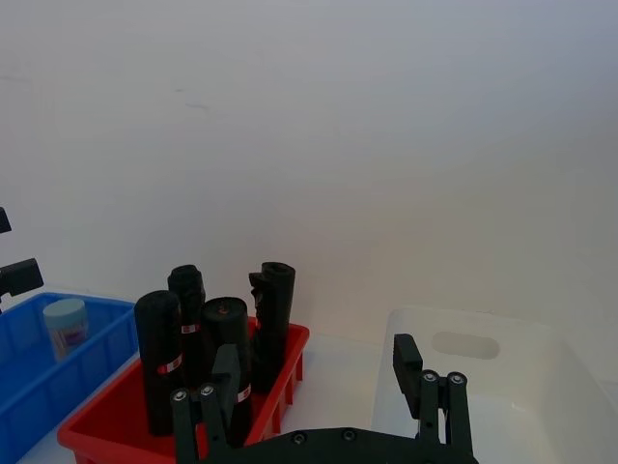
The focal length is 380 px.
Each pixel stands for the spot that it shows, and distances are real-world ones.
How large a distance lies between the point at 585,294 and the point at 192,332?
497 millimetres

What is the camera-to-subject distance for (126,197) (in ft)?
2.114

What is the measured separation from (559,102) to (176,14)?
50.9 centimetres

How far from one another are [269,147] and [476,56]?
0.941ft

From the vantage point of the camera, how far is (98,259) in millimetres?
704

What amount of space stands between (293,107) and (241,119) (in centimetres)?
8.0

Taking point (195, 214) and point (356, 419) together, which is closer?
point (356, 419)

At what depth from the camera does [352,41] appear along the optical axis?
476mm

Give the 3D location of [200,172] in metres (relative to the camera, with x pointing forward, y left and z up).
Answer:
(0.593, 0.168, 0.094)

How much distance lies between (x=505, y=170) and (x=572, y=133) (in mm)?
79

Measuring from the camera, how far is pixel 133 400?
0.418 m

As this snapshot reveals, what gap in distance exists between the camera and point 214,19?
1.701 ft

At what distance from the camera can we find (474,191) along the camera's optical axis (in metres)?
0.485

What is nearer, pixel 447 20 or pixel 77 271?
pixel 447 20

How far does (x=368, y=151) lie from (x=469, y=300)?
0.250 m

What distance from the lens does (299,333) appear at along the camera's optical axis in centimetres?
50.0

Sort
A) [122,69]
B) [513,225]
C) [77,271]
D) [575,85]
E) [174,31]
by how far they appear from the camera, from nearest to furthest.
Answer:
[575,85], [513,225], [174,31], [122,69], [77,271]

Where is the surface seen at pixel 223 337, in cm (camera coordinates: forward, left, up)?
(35.0, 7.8, -9.7)

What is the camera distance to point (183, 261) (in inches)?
25.67

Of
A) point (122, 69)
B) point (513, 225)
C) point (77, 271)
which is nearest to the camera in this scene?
point (513, 225)

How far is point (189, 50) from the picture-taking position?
1.777ft

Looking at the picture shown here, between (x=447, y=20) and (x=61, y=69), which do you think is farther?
(x=61, y=69)

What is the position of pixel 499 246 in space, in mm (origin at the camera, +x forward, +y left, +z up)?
(496, -251, -18)
